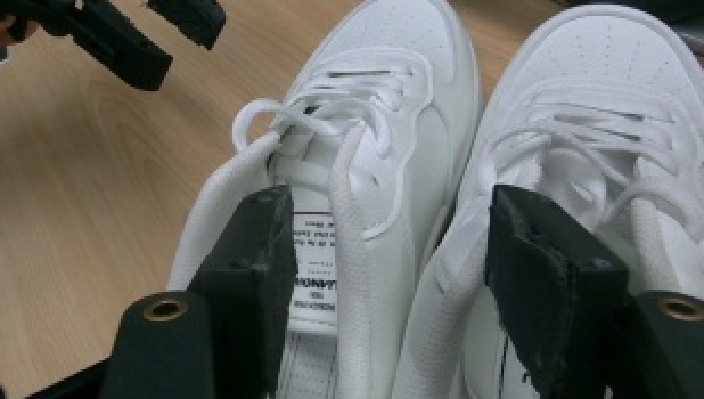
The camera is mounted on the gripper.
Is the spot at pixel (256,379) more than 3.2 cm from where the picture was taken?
Yes

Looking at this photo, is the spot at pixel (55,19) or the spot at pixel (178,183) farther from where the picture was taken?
The spot at pixel (178,183)

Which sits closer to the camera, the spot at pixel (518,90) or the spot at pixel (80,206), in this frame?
The spot at pixel (518,90)

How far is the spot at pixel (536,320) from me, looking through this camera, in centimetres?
Approx. 8 cm

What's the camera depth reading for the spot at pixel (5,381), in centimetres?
Approx. 25 cm

